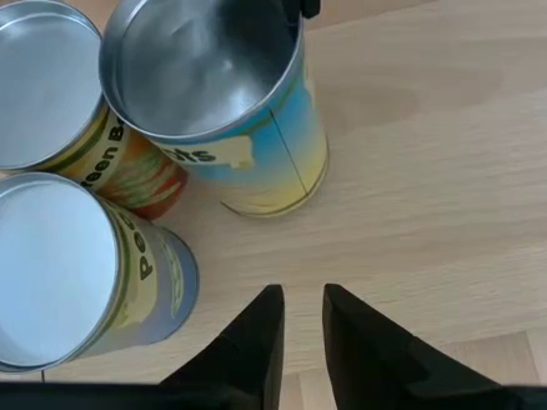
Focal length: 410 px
Does the TCP fall short of the red-labelled can at column 18, row 81 after 49 mm along its heading? Return a boolean. True
How far left or right, up or down, and forward or back must the fingertips move to reach the blue-and-yellow can at column 222, row 101? Answer in mm. Leave out the unit. Positive means left and up and forward. (+24, +49, +43)
Does the red-labelled can at column 18, row 81 appear on the left or right relative to the tool tip? left
